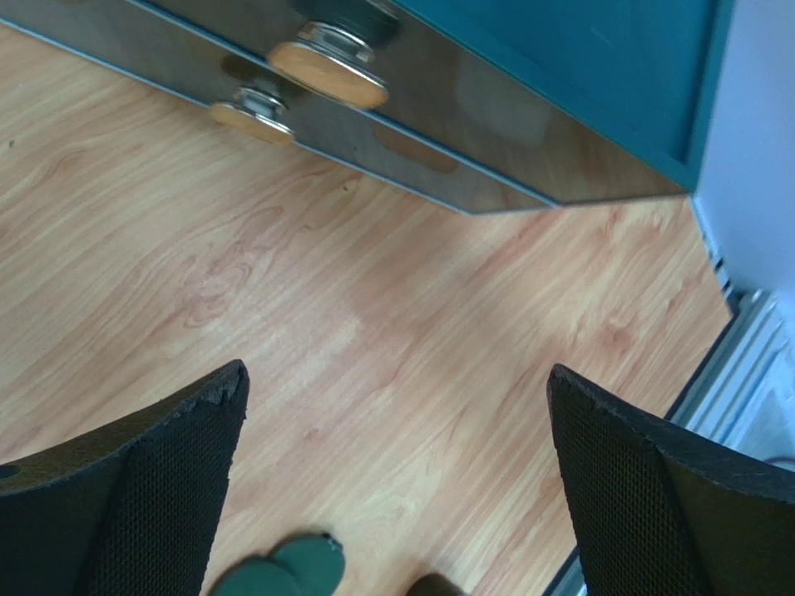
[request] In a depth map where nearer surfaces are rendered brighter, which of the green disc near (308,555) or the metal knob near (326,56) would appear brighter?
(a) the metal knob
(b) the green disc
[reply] (a)
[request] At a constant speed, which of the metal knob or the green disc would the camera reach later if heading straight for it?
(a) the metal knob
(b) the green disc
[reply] (b)
